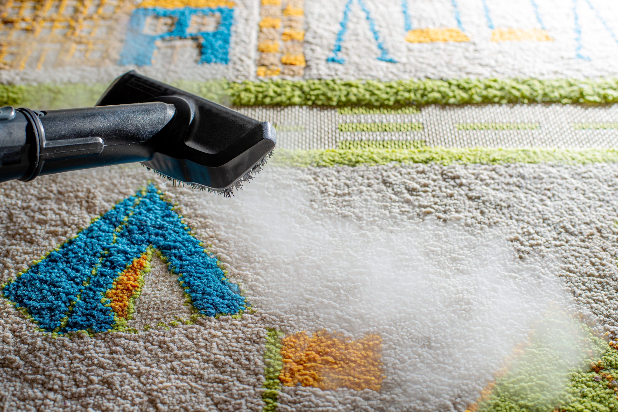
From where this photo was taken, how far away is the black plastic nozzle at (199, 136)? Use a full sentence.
The z-distance from the camera to the black plastic nozzle at (199, 136) is 42.6 cm.
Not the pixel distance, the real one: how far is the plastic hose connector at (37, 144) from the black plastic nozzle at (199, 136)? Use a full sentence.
The actual distance between the plastic hose connector at (37, 144) and the black plastic nozzle at (199, 136) is close to 10.0 cm.
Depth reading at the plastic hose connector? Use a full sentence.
The distance from the camera to the plastic hose connector is 37.5 cm.
